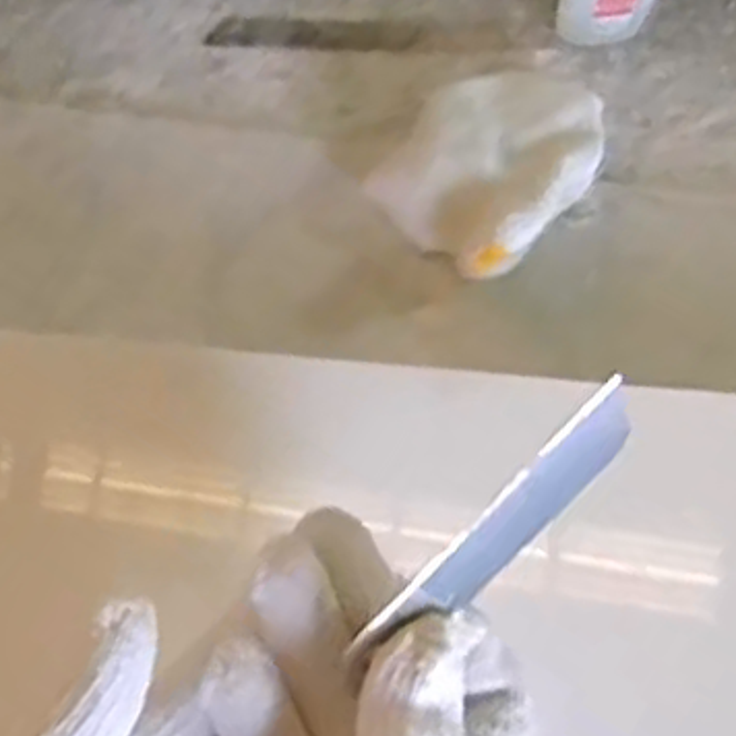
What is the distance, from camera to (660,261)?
525 millimetres

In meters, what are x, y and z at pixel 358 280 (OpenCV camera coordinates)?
(-0.004, -0.037, 0.498)

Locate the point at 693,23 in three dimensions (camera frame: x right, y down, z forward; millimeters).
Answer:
(159, -171, 602)

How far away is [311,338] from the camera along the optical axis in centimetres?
48.7

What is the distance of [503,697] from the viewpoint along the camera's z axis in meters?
0.322

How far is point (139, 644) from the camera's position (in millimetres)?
288

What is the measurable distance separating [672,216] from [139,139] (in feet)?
0.786

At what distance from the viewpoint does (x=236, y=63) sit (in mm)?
563

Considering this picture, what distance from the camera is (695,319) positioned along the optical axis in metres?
0.514

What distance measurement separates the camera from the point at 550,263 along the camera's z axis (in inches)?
20.34

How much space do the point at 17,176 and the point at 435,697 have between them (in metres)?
0.315

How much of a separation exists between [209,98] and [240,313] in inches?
4.87

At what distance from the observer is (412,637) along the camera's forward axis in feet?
0.996

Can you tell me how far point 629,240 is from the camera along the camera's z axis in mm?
528

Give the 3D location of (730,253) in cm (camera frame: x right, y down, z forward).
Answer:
(15.5, -5.0, 53.2)
